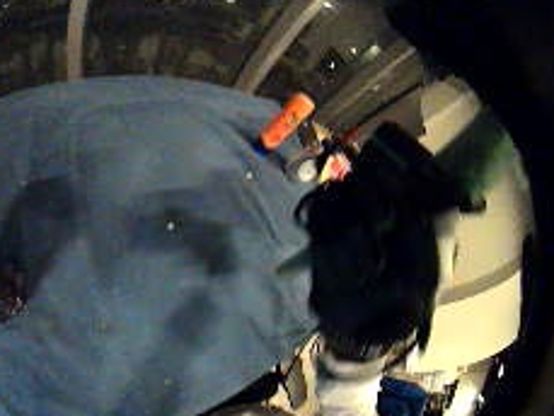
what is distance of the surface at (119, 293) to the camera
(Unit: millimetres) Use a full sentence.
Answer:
The z-distance from the camera to the surface at (119, 293) is 164 mm.
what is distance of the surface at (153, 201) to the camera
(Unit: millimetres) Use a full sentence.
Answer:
The z-distance from the camera to the surface at (153, 201) is 247 mm.
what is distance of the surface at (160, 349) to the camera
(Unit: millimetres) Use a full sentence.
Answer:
The z-distance from the camera to the surface at (160, 349) is 163 mm.
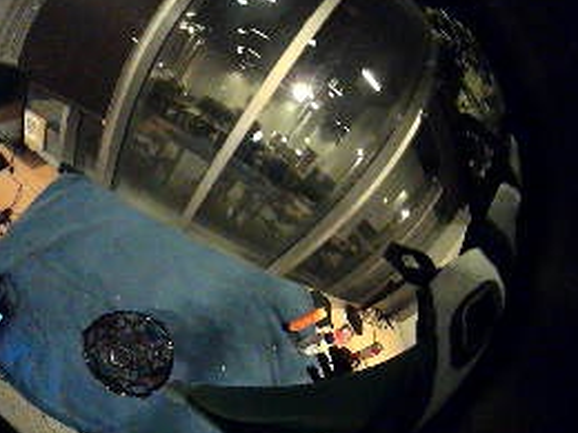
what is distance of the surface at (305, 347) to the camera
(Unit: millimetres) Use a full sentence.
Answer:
The z-distance from the camera to the surface at (305, 347) is 529 mm.
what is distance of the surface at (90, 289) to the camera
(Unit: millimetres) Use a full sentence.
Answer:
The z-distance from the camera to the surface at (90, 289) is 205 mm.
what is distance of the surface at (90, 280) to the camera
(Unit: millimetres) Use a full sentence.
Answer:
The z-distance from the camera to the surface at (90, 280) is 215 mm.
